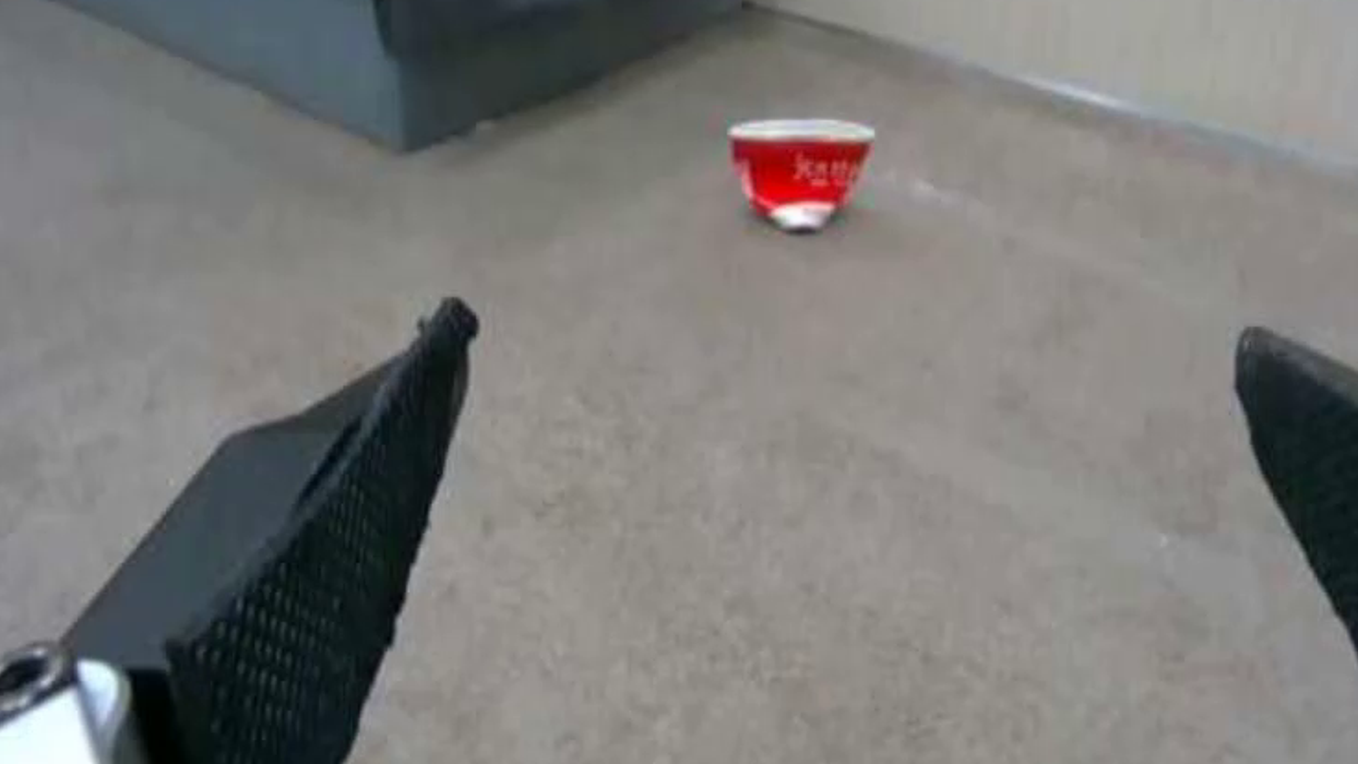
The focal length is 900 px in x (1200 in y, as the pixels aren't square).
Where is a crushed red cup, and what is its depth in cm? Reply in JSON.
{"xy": [796, 161], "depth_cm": 97.3}
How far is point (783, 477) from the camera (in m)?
0.698
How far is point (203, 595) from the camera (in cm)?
7.2
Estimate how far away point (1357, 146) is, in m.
1.243
